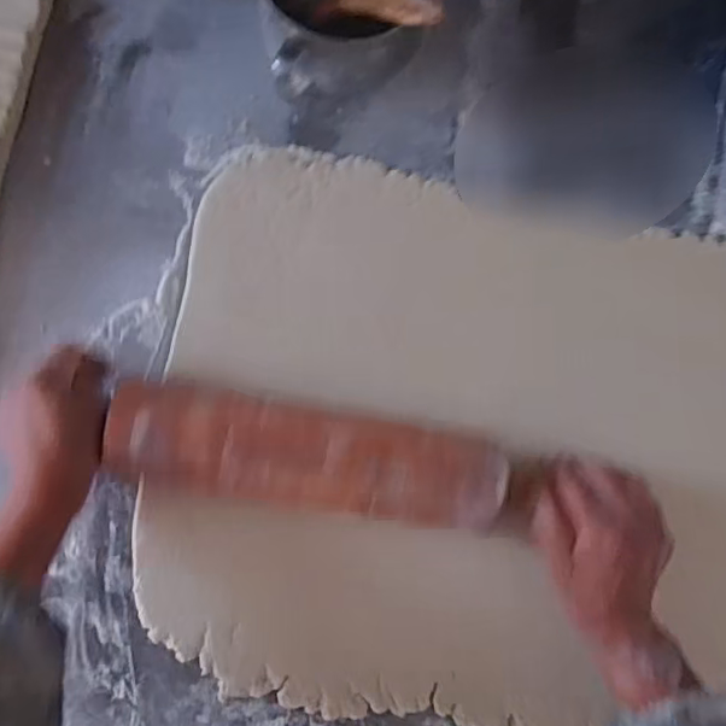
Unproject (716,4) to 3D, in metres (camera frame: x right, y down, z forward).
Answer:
(0.368, -0.375, 0.711)

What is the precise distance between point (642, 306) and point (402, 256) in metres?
0.21

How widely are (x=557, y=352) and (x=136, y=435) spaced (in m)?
0.37

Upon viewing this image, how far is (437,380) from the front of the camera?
608 millimetres

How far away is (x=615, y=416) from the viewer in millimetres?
606

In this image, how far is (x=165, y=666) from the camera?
1.703 feet

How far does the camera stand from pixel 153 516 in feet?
1.70

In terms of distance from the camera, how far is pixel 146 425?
18.32 inches

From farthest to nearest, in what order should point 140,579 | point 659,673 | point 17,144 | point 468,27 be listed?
point 468,27, point 17,144, point 140,579, point 659,673

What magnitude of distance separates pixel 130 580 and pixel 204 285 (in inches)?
9.65

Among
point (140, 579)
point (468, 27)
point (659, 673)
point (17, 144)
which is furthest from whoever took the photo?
point (468, 27)

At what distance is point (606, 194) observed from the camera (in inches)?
25.87

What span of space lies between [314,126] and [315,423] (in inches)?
11.56

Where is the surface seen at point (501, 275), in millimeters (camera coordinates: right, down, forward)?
(123, -79, 611)

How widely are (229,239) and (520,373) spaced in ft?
0.93

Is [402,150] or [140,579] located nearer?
[140,579]

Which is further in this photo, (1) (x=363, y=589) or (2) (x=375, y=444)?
(1) (x=363, y=589)

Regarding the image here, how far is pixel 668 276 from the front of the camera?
59.0 centimetres

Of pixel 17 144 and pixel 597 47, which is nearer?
pixel 17 144

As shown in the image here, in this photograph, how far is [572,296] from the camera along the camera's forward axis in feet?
1.99

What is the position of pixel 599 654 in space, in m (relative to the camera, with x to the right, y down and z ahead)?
(0.166, 0.205, 0.490)

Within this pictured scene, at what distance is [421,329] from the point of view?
1.988ft

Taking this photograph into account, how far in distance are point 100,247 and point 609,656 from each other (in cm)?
50.9
